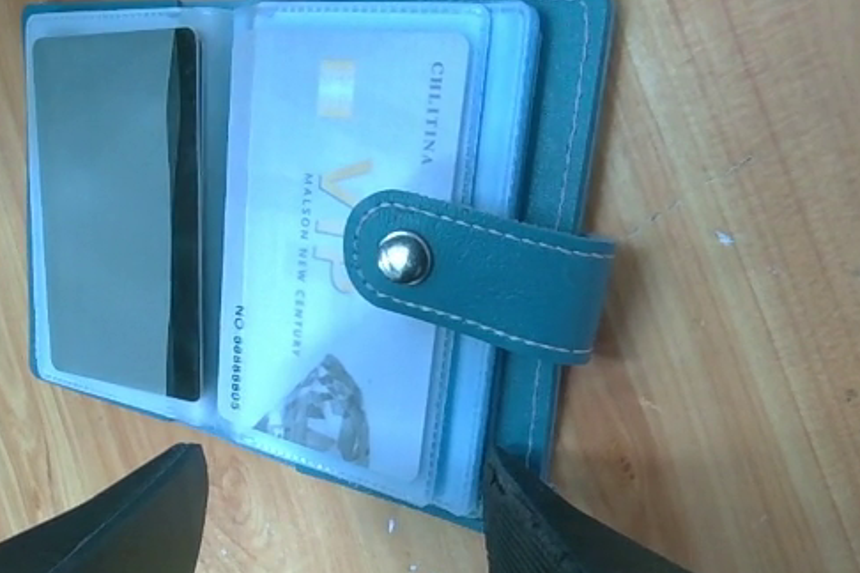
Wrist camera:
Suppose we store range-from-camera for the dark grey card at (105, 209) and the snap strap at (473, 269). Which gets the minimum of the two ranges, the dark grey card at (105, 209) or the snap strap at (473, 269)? the snap strap
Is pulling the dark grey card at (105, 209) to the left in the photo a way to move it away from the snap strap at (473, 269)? yes
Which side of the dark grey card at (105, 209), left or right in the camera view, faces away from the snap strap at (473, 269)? left
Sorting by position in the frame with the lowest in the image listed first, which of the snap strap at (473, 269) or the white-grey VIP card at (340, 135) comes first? the snap strap
